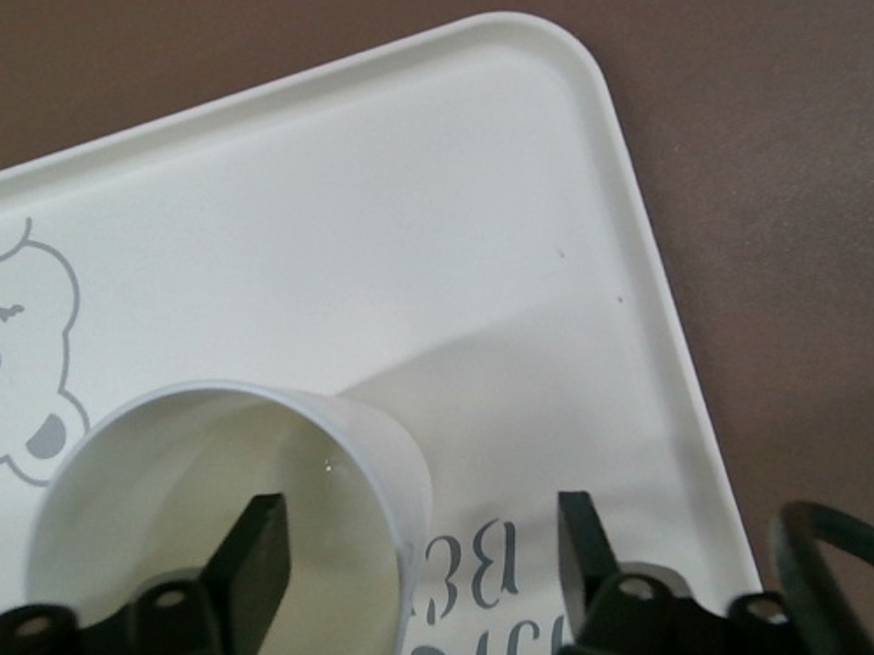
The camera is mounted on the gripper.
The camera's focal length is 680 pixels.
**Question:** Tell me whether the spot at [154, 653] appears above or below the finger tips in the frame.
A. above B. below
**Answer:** B.

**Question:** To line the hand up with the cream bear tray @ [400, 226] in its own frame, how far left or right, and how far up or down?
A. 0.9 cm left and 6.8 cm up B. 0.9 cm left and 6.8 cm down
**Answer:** A.

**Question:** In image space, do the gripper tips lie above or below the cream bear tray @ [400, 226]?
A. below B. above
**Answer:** A.

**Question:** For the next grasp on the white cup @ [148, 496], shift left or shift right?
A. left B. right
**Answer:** A.

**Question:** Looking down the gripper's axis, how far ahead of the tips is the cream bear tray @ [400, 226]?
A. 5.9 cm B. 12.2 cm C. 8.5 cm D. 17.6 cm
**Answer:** A.

